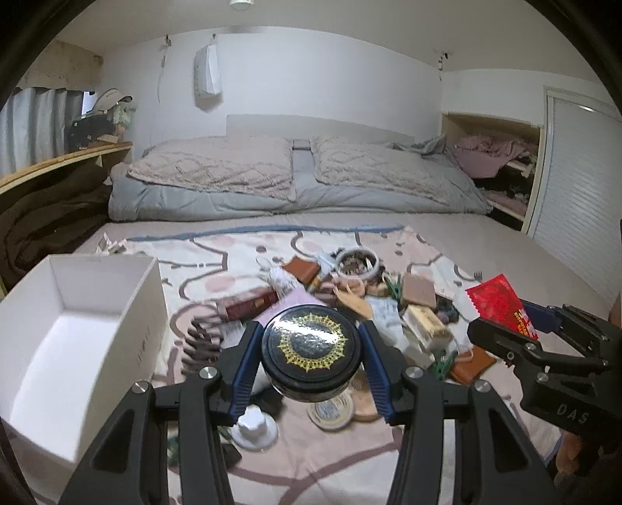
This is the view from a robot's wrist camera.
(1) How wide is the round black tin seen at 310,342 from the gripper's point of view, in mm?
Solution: 45
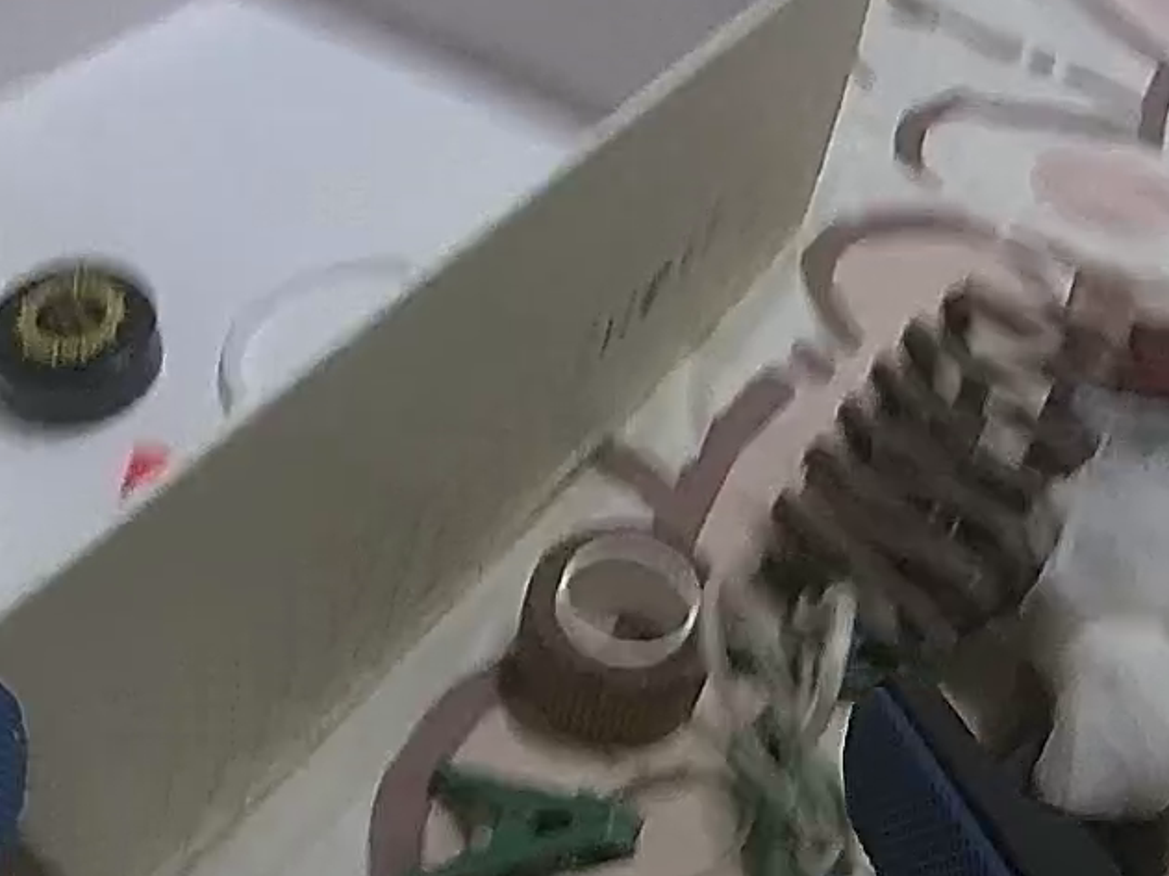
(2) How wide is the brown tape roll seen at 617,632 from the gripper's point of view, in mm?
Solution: 40
